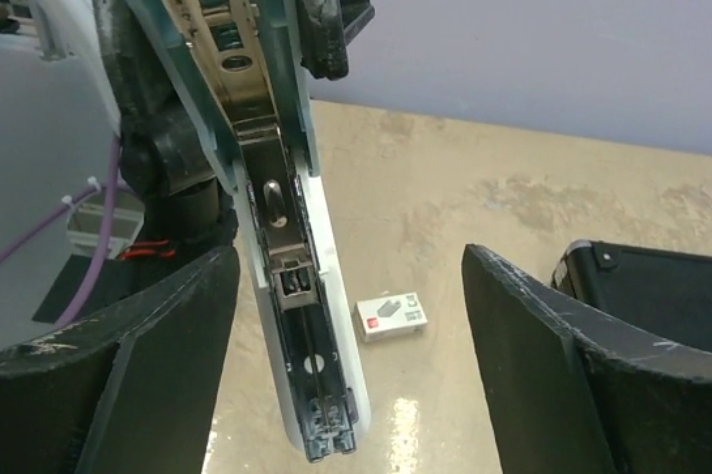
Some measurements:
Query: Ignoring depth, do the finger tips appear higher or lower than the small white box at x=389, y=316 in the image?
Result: The finger tips are higher in the image.
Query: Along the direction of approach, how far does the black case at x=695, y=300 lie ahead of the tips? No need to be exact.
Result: Around 111 mm to go.
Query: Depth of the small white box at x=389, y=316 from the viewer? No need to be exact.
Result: Maybe 414 mm.
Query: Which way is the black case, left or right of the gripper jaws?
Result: My answer: right.
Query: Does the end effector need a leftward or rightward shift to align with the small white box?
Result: Right.
